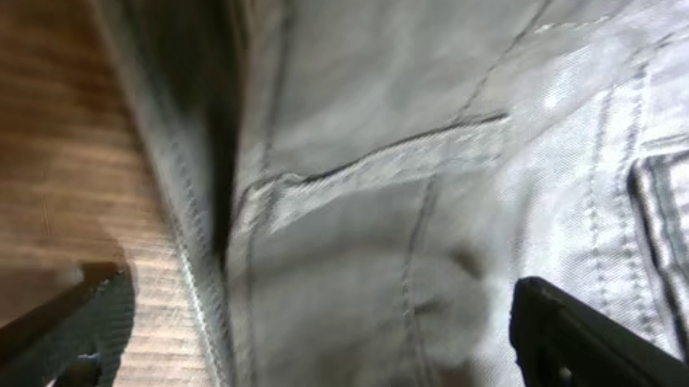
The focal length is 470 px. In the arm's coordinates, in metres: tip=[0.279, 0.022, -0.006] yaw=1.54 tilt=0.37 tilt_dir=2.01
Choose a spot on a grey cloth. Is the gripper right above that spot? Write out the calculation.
Grey cloth: pixel (500, 40)
Spot straight below the gripper: (299, 258)
Error right in the image ≈ 0.049 m
Error up in the image ≈ 0.048 m
Image right, in the arm's axes = (cos(yaw), sin(yaw)) = (cos(1.54), sin(1.54)) = (0.031, 1.000)
Image up, in the arm's axes = (-sin(yaw), cos(yaw)) = (-1.000, 0.031)
Move = error right · image right + error up · image up = 0.049 · (0.031, 1.000) + 0.048 · (-1.000, 0.031) = (-0.046, 0.050) m
Goal = tip + move = (0.279, 0.022) + (-0.046, 0.050) = (0.233, 0.072) m
Distance to move = √((-0.046)² + 0.050²) = 0.068 m
Lined up (within 0.02 m)? 0.068 ≥ 0.02, so no
